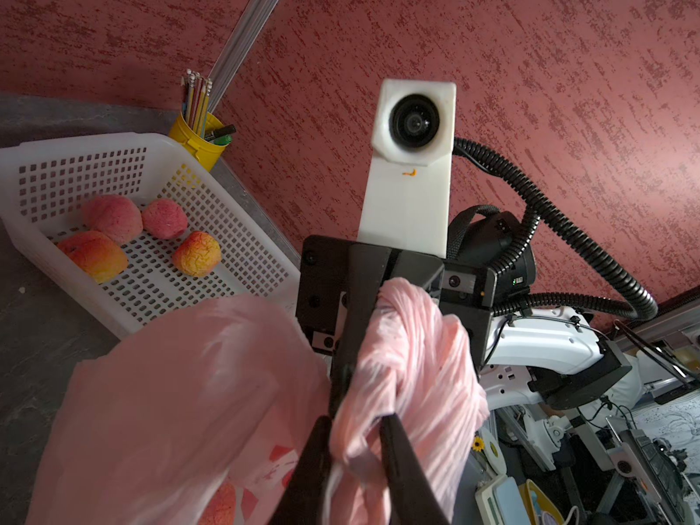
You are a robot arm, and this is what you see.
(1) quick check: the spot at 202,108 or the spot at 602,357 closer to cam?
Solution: I'd say the spot at 602,357.
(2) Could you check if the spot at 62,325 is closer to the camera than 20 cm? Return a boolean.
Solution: false
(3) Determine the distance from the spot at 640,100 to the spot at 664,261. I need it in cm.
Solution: I get 29.5 cm.
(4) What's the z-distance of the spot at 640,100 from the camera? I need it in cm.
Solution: Looks like 50.5 cm.
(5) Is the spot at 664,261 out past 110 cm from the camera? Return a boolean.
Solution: false
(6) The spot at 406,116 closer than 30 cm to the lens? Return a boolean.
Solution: true
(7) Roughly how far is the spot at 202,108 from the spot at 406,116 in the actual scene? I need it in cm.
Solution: The distance is about 52.5 cm.
